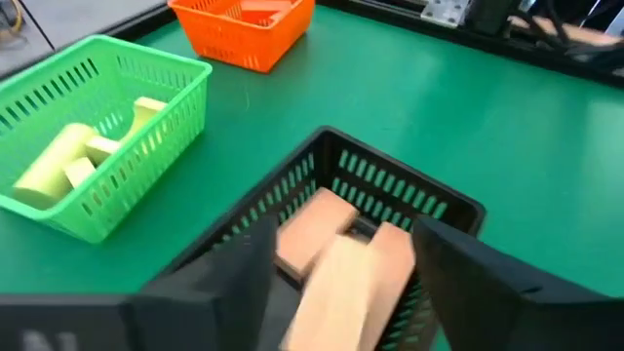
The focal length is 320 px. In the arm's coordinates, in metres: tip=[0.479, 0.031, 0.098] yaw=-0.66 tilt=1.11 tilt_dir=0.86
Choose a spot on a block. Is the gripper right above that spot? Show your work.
Block: pixel (352, 283)
Where the gripper would land: (326, 293)
Gap right in the image: about 0.012 m
Gap up in the image: about 0.006 m
Image right, in the arm's axes = (cos(yaw), sin(yaw)) = (cos(-0.66), sin(-0.66)) = (0.790, -0.613)
Image up, in the arm's axes = (-sin(yaw), cos(yaw)) = (0.613, 0.790)
Move = gap right * image right + gap up * image up = 0.012 * (0.790, -0.613) + 0.006 * (0.613, 0.790) = (0.013, -0.003) m
New position = tip + move = (0.479, 0.031) + (0.013, -0.003) = (0.492, 0.028) m
Length of the move = sqrt(0.013^2 + (-0.003)^2) = 0.013 m
Lined up (within 0.02 m)? 0.013 < 0.02, so yes
